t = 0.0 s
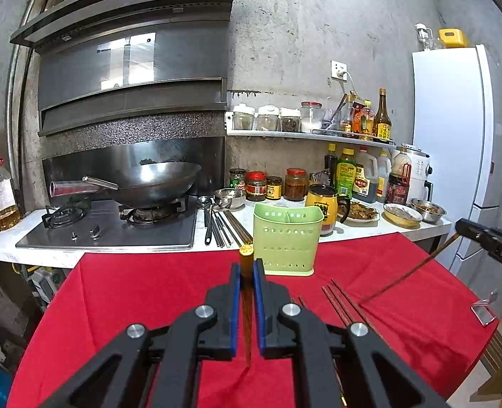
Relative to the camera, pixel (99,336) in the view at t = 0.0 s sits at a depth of 248 mm.
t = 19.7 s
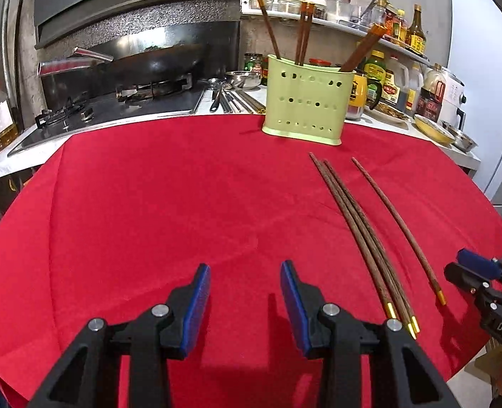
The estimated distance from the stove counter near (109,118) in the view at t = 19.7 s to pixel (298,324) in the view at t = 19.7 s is 573 mm.
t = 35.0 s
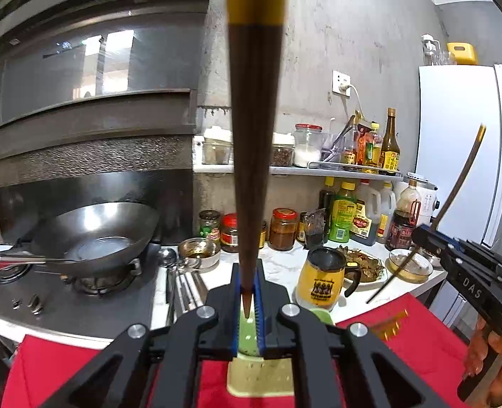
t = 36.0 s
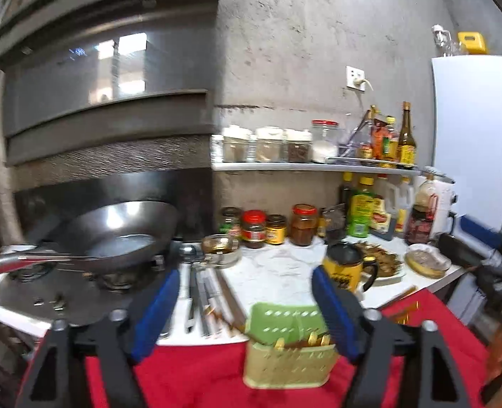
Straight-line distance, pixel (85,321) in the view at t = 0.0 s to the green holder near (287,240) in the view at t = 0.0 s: 427 mm.
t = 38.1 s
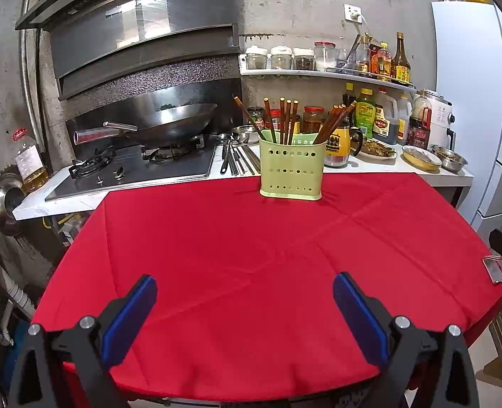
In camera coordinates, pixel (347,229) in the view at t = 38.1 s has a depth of 392 mm.
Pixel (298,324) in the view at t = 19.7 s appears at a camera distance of 71 mm.
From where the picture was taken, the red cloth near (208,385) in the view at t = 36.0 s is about 260 mm away.
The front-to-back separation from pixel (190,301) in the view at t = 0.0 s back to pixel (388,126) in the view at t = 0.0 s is 468 mm.
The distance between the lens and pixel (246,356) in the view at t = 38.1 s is 213 mm.
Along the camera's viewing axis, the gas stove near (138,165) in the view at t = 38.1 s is 705 mm out.
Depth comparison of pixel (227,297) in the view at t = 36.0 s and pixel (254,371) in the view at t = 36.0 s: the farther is pixel (227,297) in the view at t = 36.0 s.
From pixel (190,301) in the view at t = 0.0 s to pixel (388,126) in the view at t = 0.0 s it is 1041 mm.
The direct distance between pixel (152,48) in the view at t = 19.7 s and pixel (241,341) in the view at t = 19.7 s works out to 919 mm.
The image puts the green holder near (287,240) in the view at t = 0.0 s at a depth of 426 mm.
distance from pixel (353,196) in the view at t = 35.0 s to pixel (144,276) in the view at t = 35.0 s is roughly 767 mm
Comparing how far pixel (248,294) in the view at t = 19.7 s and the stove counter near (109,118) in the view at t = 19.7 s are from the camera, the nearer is pixel (248,294) in the view at t = 19.7 s.
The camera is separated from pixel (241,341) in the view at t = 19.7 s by 125 mm.
